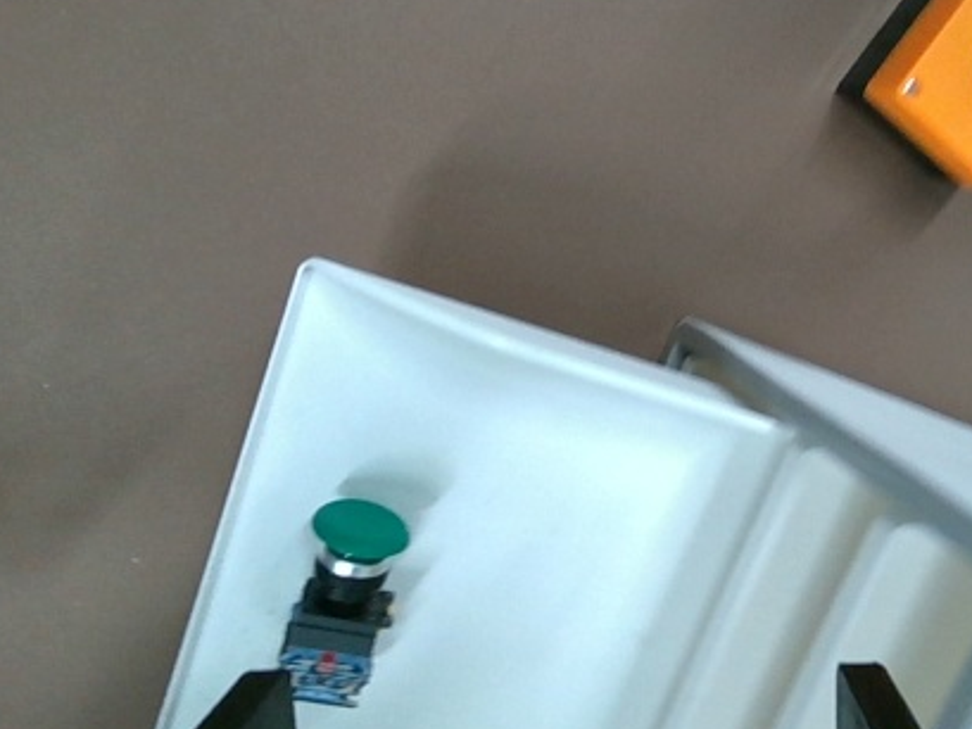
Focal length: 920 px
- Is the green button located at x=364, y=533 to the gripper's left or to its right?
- left
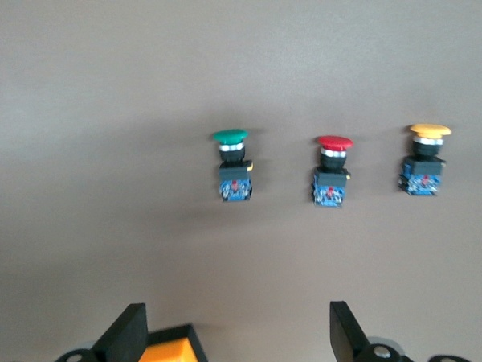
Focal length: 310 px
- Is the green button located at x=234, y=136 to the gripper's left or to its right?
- left
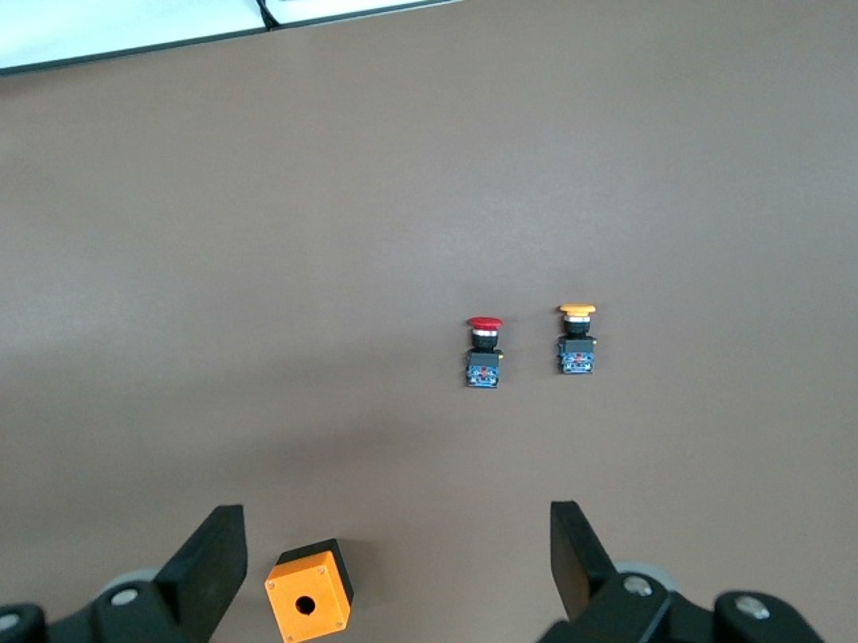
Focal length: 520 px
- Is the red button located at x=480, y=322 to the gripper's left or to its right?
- right
